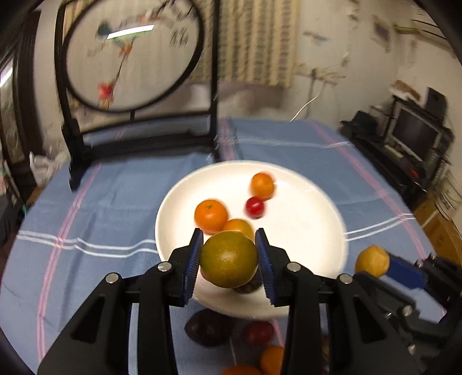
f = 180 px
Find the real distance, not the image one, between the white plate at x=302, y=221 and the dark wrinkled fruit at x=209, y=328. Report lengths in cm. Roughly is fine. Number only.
20
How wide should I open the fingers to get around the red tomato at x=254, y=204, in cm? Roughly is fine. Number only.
3
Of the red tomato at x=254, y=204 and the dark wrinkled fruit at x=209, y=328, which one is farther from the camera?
red tomato
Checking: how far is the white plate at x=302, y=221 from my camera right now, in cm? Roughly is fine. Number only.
26
